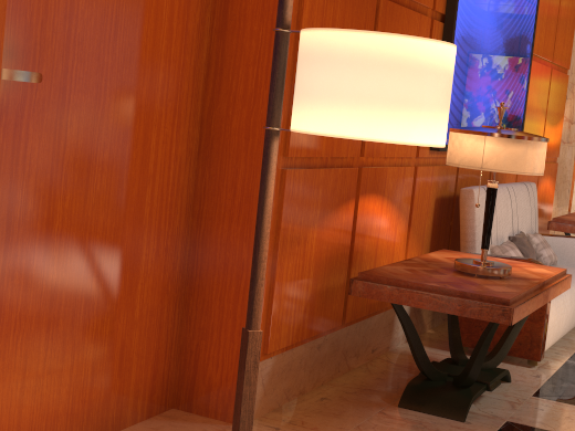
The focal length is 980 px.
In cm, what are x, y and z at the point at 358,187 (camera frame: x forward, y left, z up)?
(462, -34, 13)

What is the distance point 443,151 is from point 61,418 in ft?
9.95

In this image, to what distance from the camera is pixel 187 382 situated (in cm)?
406

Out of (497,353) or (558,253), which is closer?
(497,353)

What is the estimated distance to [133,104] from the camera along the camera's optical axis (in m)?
3.55

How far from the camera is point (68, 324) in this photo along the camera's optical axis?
3396mm

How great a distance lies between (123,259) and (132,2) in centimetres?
93

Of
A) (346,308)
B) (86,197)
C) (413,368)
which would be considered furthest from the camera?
(413,368)

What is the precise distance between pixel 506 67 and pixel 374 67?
5061mm

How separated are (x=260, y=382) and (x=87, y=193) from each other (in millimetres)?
1166

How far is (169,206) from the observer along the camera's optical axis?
152 inches

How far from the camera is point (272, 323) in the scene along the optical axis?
3974 mm

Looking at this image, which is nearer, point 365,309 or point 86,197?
point 86,197

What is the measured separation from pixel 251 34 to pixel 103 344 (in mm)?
1314

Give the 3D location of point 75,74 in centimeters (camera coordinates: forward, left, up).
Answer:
(324, 70, 46)

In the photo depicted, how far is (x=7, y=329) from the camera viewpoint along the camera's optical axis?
10.3 ft

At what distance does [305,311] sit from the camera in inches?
167

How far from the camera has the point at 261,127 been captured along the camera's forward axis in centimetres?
385

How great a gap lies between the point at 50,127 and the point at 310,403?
1.83 meters

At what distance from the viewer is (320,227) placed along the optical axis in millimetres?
4263

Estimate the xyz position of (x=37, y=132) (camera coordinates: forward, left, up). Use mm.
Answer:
(3114, 789, 264)

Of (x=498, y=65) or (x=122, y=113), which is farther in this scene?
(x=498, y=65)

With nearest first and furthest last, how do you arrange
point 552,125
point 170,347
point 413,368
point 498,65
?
1. point 170,347
2. point 413,368
3. point 498,65
4. point 552,125
